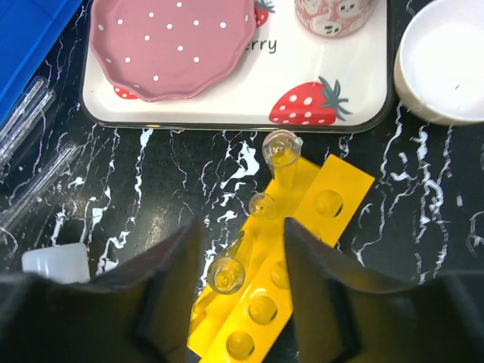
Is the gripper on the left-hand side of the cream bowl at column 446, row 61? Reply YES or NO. YES
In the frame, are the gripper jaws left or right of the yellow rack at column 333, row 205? left
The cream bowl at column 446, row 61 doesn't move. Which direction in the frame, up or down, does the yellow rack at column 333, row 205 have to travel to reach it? up
